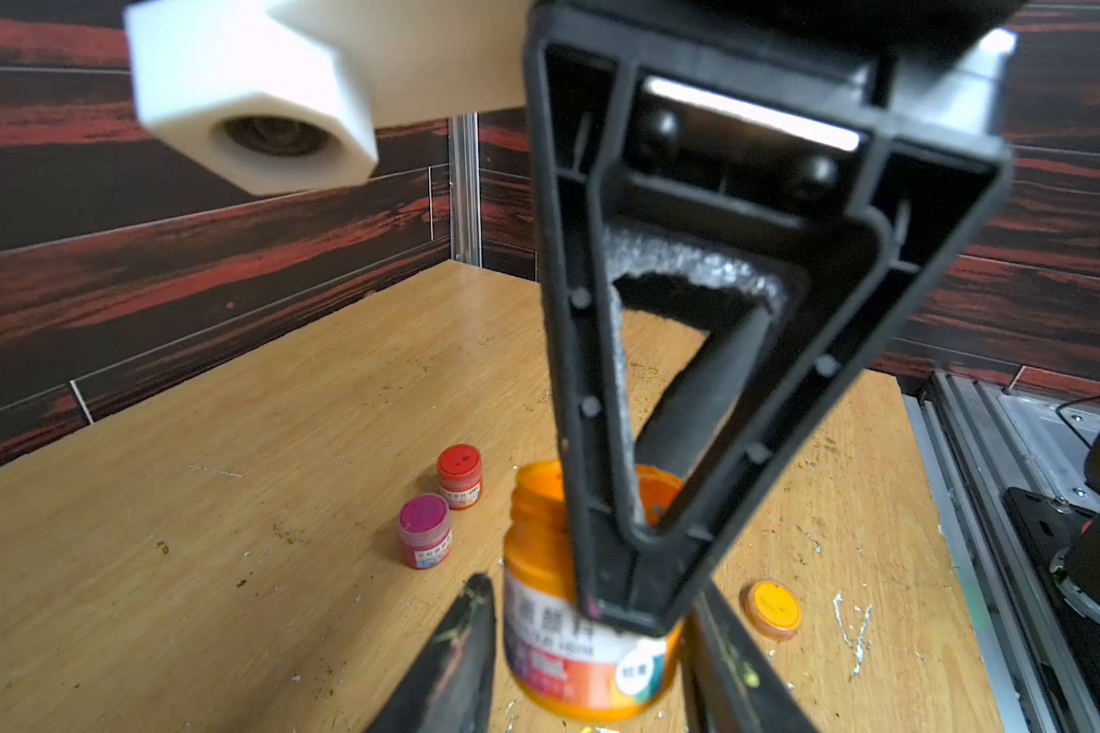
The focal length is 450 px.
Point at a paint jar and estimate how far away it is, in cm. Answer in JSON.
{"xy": [423, 517], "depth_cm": 29.5}
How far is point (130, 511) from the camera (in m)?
0.320
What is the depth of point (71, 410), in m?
0.382
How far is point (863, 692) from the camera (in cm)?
26.3
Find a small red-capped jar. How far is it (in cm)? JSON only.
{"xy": [459, 461], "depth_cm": 34.0}
